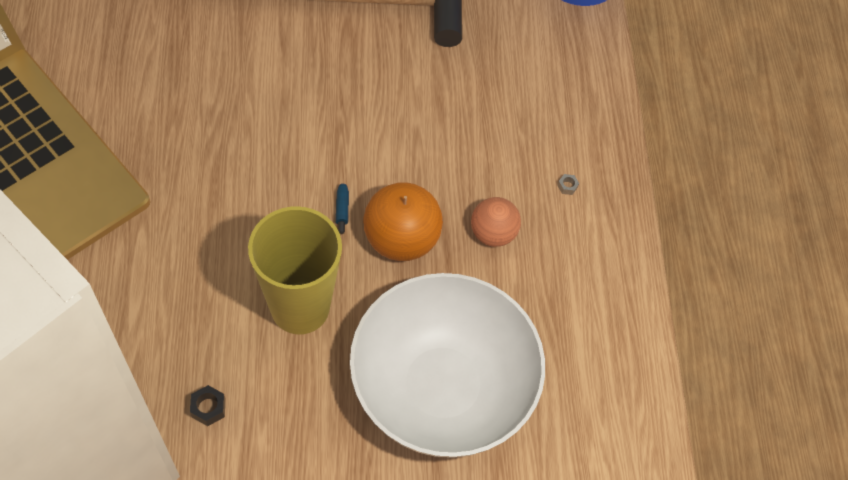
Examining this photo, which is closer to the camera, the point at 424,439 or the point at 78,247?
the point at 424,439

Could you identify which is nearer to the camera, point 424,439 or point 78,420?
point 78,420

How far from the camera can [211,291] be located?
0.916 metres

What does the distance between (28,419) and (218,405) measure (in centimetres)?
27.9

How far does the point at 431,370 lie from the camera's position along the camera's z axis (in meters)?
0.891

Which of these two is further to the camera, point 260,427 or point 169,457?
point 260,427

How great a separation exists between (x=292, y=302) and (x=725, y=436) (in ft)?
3.158

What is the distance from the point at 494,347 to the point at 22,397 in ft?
1.397

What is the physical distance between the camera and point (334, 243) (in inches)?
32.90

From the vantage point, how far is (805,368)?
5.415 feet

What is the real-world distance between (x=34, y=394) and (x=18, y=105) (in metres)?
0.479

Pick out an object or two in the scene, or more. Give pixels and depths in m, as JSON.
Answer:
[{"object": "nut", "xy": [203, 396], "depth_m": 0.864}]

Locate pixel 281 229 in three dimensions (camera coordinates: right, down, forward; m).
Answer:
(-0.111, -0.008, 0.849)

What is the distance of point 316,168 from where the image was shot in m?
0.979

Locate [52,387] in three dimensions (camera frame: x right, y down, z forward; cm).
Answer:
(-19.6, 7.8, 57.8)

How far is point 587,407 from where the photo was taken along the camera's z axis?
889mm

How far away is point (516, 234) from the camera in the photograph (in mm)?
933

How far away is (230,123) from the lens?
3.266 feet
